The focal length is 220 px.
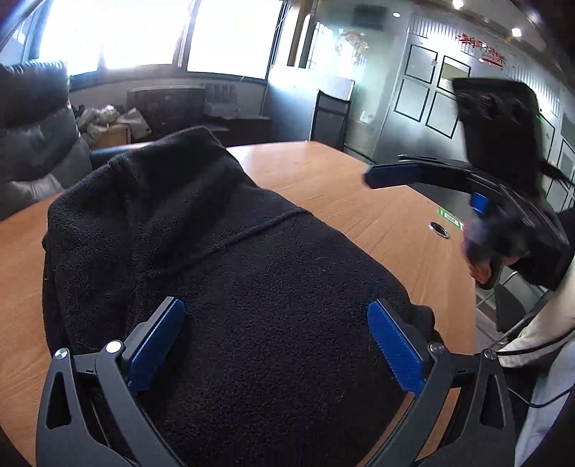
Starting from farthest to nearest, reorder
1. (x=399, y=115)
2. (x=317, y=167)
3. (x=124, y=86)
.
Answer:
(x=399, y=115), (x=124, y=86), (x=317, y=167)

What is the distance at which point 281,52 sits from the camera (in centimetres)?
177.0

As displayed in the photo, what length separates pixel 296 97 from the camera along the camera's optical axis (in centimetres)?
187.5

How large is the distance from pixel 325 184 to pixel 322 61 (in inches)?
81.78

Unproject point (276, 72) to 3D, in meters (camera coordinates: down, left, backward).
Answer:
(-1.772, 0.023, -1.900)

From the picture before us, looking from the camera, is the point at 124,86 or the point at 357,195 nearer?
the point at 357,195

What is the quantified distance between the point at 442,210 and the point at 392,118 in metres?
1.38

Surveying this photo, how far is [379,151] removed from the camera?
1720mm

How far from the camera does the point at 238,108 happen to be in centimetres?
167.9

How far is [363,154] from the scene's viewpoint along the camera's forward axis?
1826 millimetres

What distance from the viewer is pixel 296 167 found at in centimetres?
58.0

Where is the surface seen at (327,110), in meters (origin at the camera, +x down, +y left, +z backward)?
(-0.952, -0.372, -1.447)

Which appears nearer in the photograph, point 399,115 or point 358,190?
point 358,190

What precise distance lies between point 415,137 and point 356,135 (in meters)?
0.56

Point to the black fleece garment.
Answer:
(234,280)

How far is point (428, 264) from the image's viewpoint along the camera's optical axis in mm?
346

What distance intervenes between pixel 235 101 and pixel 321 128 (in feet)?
2.99

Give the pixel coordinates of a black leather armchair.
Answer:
[32,132]

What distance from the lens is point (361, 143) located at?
1.80 metres
